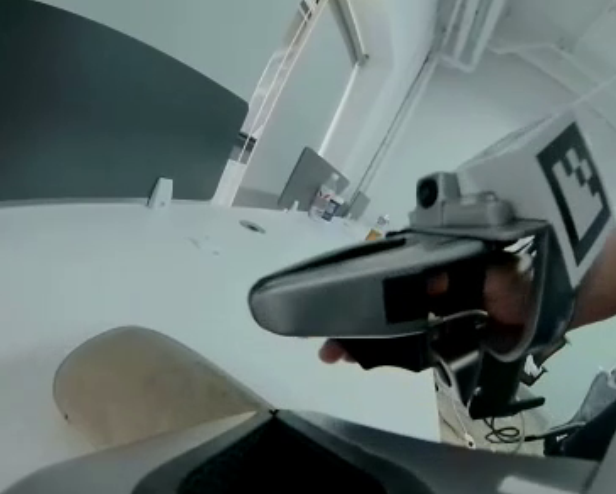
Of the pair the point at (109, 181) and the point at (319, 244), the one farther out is the point at (319, 244).
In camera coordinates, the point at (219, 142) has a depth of 20.8 inches.
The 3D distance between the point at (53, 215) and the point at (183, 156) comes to 10.5 inches.
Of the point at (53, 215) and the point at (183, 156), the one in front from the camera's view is the point at (53, 215).
